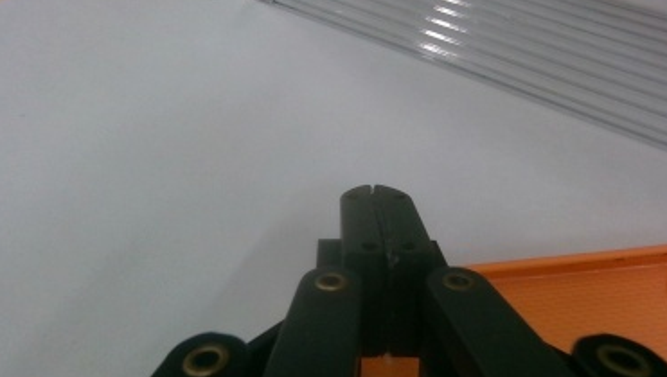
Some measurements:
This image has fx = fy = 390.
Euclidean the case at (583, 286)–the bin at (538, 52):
11 centimeters.
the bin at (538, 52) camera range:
18 centimeters.
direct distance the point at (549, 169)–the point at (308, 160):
9 centimeters.
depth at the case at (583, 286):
11 centimeters.
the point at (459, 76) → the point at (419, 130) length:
4 centimeters.
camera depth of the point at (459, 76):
17 centimeters.
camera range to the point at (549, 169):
14 centimeters.
